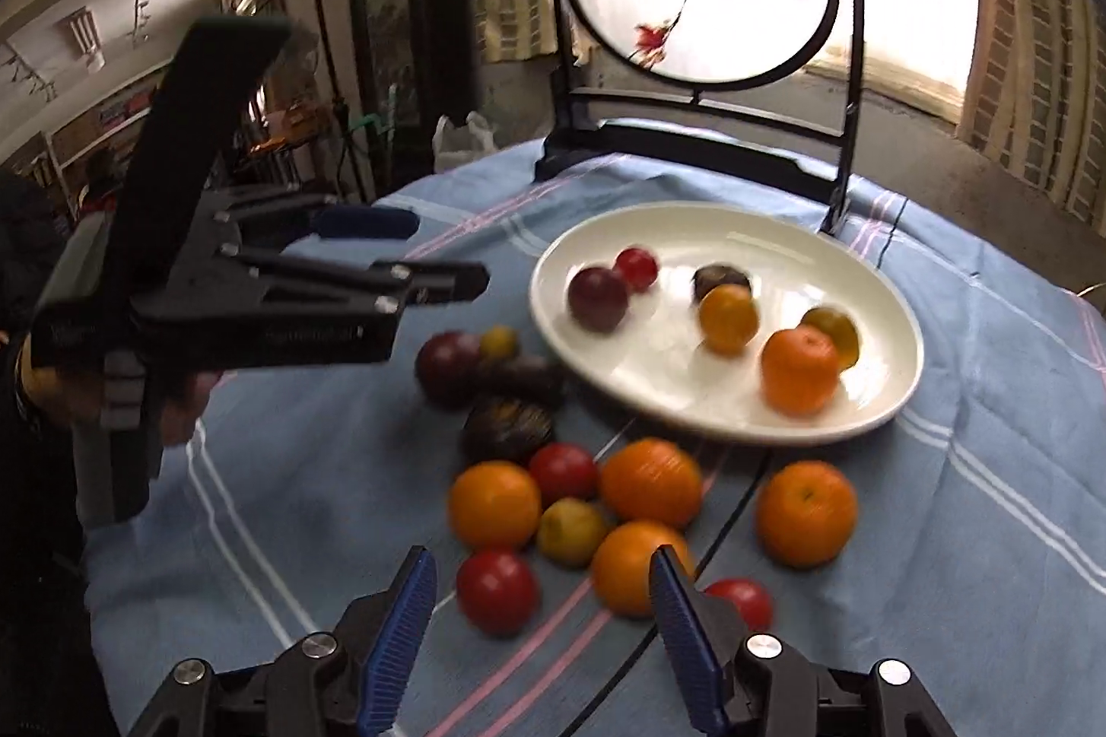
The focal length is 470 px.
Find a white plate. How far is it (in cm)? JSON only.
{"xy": [653, 363], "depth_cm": 25.9}
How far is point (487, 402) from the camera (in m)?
0.229
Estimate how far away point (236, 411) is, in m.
0.273
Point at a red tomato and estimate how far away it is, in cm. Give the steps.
Pixel: (497, 586)
Edges: (466, 561), (527, 622)
Size in the image = √((527 − 466)² + (622 − 561)²) = 86 px
Physical size ≈ 3.2 cm
Depth = focal length × physical size / size in the image = 470 × 3.2 / 86 = 17.5 cm
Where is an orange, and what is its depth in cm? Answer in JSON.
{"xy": [805, 507], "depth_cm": 16.2}
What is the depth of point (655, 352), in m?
0.265
